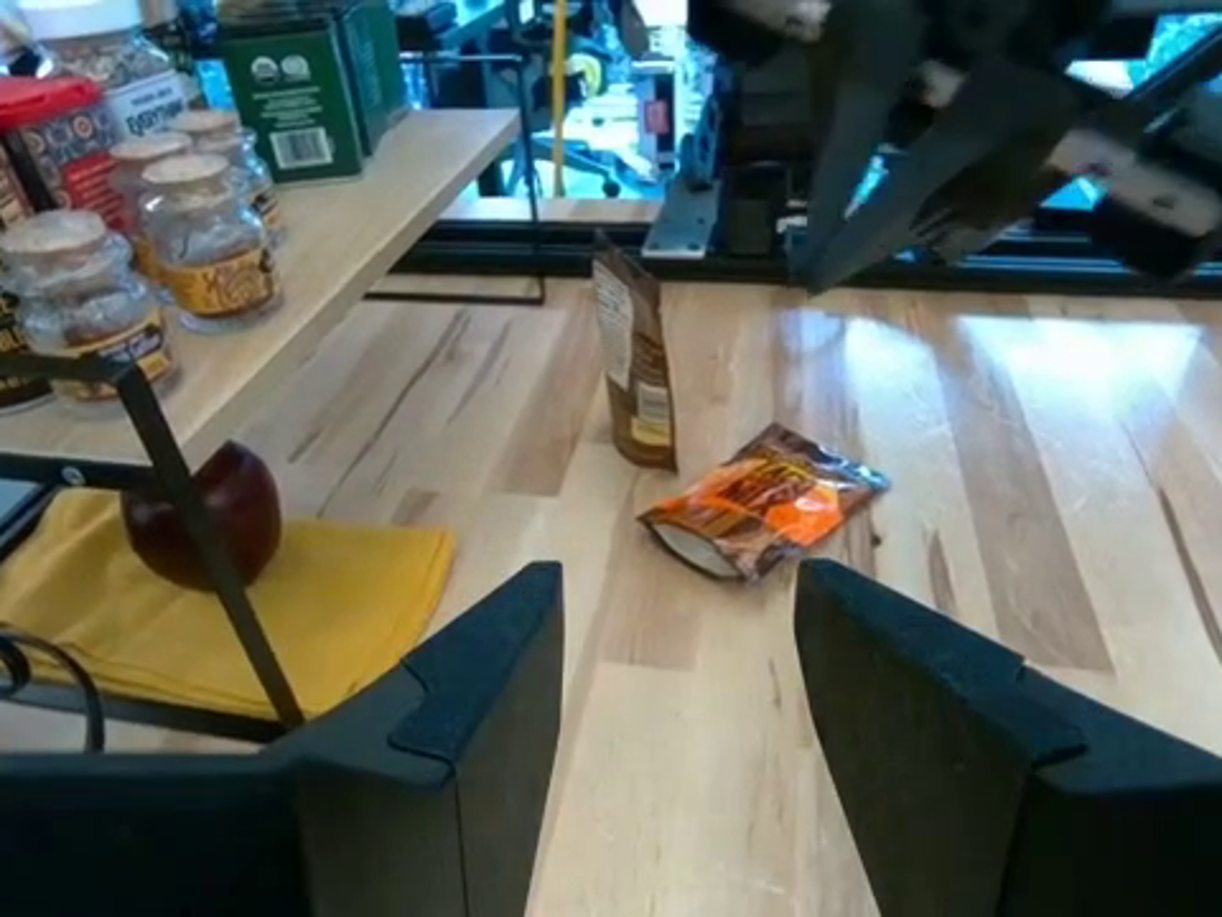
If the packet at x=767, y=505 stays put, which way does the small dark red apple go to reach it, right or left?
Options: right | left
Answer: right
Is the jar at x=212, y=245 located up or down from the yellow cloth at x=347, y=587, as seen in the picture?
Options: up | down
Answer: up
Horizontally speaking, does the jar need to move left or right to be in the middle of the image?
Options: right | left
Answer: right
